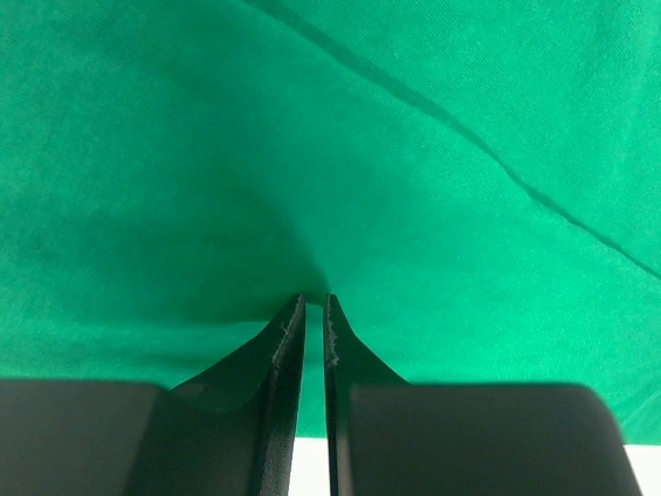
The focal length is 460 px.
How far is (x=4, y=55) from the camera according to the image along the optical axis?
3.44 inches

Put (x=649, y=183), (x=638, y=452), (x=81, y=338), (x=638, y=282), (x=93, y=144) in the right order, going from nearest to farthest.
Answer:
(x=93, y=144), (x=81, y=338), (x=649, y=183), (x=638, y=282), (x=638, y=452)

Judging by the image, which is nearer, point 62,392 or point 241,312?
point 62,392

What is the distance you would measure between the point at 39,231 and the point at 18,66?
0.125 ft

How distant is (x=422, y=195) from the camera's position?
146 millimetres

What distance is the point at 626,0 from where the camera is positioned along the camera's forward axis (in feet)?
0.446

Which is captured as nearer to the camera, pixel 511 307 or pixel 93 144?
pixel 93 144

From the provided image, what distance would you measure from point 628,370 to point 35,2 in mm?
330

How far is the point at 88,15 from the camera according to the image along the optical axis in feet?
0.291

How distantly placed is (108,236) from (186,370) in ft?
0.180

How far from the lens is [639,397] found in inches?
12.08

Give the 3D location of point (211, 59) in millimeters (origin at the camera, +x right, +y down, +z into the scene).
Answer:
(-26, -42, 102)

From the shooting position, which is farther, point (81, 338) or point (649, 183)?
point (649, 183)

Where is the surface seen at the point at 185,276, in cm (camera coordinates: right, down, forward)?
(-4.1, 0.8, 13.1)

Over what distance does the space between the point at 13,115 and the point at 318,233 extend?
0.079 metres

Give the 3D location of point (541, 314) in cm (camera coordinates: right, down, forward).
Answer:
(9.7, 3.0, 21.0)

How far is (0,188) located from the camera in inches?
3.93

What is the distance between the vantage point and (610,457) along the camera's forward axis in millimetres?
31

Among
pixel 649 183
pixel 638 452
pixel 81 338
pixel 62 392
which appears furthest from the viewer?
pixel 638 452

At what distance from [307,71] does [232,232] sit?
4.7 cm

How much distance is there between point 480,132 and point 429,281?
5.6cm

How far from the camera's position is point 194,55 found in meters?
0.100

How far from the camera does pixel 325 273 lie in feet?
0.485
